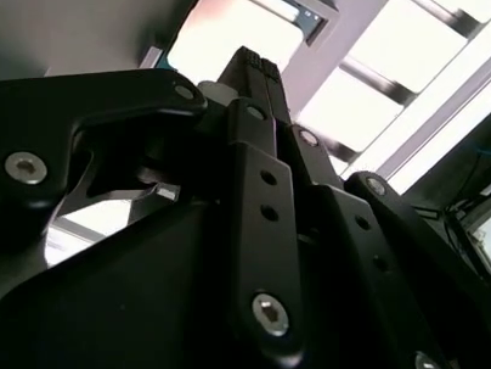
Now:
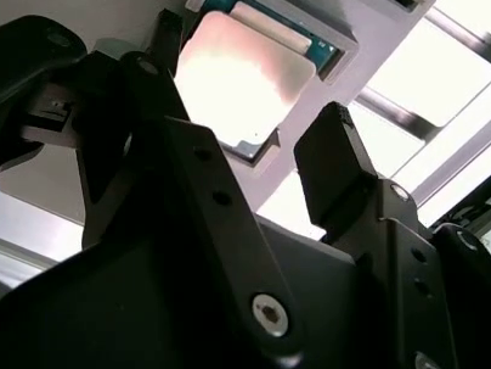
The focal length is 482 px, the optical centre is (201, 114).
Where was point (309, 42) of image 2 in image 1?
[296, 11]
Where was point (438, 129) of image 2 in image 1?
[415, 95]
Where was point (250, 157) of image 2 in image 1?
hidden
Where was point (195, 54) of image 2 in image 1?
[197, 22]
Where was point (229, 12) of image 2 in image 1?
out of view
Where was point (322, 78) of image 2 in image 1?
[309, 44]
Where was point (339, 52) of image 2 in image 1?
[323, 21]
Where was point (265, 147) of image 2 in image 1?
hidden
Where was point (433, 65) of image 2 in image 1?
[408, 35]
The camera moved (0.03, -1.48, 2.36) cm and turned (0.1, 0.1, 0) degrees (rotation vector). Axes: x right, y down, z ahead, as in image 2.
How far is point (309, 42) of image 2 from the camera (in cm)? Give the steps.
Match in image 1: (296, 11)
Lens distortion: small
Corrected for the turn = (296, 11) rotated by (-0.1, -0.1, 0) degrees = (295, 12)
Shift in y = 12 - 42 = -30 px
Pixels from centre = 12 - 114 = -102 px
Depth = (focal length · move down - pixels from centre · move ahead) / shift = (482 · (-1.48) - (-102) · 2.36) / (-30) = (-713.36 - (-240.72)) / (-30) = -472.64 / (-30) = 15.8 cm
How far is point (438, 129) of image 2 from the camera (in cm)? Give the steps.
Match in image 1: (415, 95)
Lens distortion: small
Corrected for the turn = (415, 95) rotated by (-0.1, -0.1, 0) degrees = (414, 96)
Shift in y = 96 - 129 = -33 px
Pixels from centre = 96 - 114 = -18 px
Depth = (focal length · move down - pixels from centre · move ahead) / shift = (482 · (-1.48) - (-18) · 2.36) / (-33) = (-713.36 - (-42.48)) / (-33) = -670.88 / (-33) = 20.3 cm
